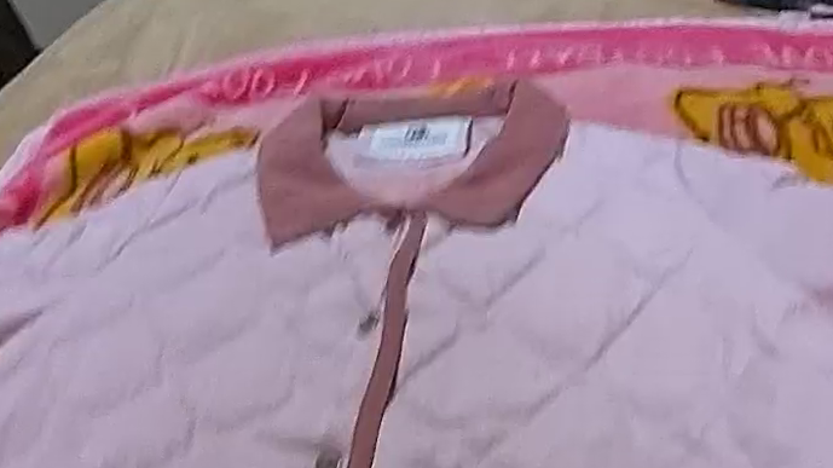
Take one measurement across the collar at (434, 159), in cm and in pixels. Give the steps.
Physical span ≈ 22.4 cm
Edges: (257, 175), (562, 149)
Span in the image = sqrt((562 - 257)^2 + (175 - 149)^2) = 306 px
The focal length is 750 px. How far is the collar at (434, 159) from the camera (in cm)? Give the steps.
Depth = focal length * physical span / span in the image = 750 * 22.4 / 306 = 54.9 cm
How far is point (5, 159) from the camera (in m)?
0.816
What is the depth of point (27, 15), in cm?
249.3
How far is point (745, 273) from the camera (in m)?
0.375
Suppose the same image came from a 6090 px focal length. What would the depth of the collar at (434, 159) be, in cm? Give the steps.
Depth = focal length * physical span / span in the image = 6090 * 22.4 / 306 = 445.8 cm
